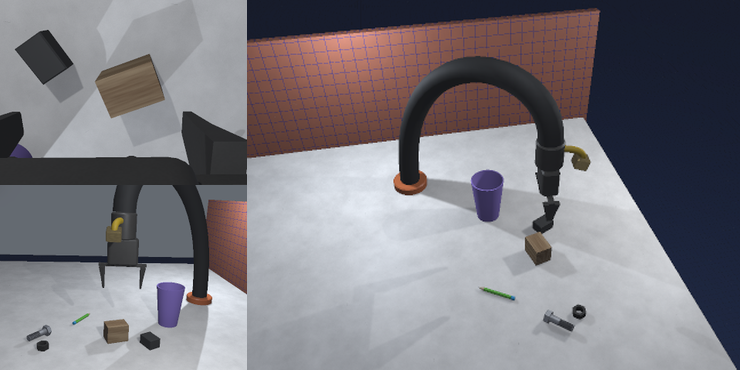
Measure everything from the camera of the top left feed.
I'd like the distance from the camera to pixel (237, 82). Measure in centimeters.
26.6 centimeters.
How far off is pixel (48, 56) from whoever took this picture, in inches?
9.6 inches.
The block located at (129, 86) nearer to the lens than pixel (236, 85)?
Yes.
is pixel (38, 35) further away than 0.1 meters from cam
Yes.
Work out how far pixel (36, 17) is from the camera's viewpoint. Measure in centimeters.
26.0 centimeters.
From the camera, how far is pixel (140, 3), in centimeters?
24.9 centimeters.
